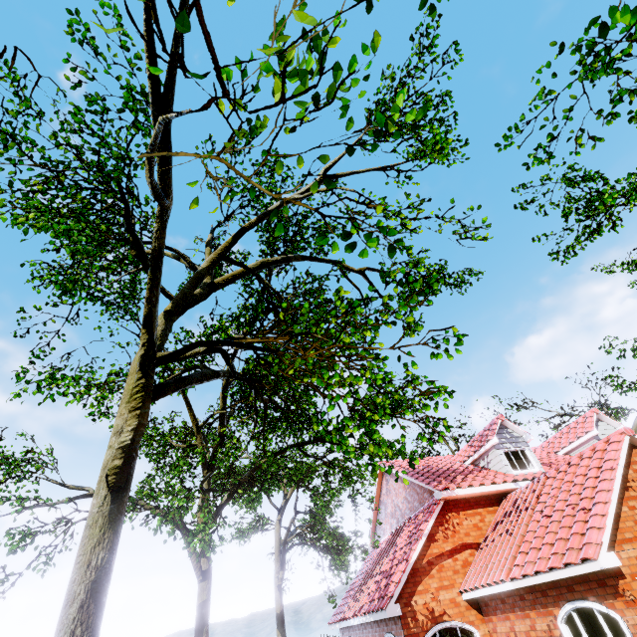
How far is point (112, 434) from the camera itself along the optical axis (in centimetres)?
532

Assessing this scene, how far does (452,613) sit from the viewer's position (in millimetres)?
10641

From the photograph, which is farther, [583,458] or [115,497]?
[583,458]

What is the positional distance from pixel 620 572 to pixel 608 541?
2.00 feet

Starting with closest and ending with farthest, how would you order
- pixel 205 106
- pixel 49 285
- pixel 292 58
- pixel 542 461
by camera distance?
pixel 205 106 → pixel 292 58 → pixel 49 285 → pixel 542 461

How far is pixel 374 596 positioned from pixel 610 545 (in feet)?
27.4

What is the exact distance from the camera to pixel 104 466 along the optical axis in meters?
5.00

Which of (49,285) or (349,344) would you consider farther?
(49,285)

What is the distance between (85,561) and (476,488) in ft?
44.8

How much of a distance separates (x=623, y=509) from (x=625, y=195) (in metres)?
13.9

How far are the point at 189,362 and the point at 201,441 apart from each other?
3716 millimetres

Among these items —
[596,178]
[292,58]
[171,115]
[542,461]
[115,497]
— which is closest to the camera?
[292,58]

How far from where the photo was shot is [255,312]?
1296 centimetres

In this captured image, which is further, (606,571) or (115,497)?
(606,571)

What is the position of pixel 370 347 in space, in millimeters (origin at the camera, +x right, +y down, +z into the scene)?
(914, 514, 5570)

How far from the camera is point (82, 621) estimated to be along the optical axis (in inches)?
150

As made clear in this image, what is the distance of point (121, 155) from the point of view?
715 cm

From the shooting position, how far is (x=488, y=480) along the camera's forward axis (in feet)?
44.6

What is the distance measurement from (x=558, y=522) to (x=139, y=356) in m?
11.5

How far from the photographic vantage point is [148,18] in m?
3.75

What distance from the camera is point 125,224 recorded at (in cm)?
755

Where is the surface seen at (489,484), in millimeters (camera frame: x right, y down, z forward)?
(7126, 6919, 13297)

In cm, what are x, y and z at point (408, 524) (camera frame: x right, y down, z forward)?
(419, 956, 1481)
